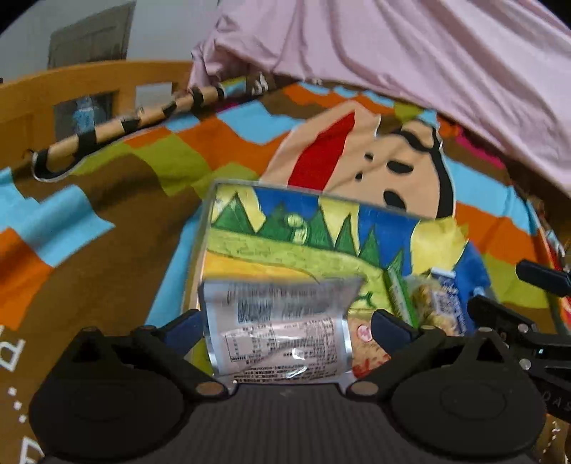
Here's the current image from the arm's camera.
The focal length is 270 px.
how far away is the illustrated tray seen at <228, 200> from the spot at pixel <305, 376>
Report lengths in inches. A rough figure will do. approximately 8 in
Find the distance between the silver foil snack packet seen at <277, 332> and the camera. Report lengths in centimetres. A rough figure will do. approximately 13 cm
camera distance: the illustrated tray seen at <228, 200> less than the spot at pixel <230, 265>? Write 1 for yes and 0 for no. 0
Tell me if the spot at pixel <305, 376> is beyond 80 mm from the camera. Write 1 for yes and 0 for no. 1
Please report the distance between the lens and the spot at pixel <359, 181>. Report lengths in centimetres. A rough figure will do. approximately 35 cm
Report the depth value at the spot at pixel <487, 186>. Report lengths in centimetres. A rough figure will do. approximately 38 cm
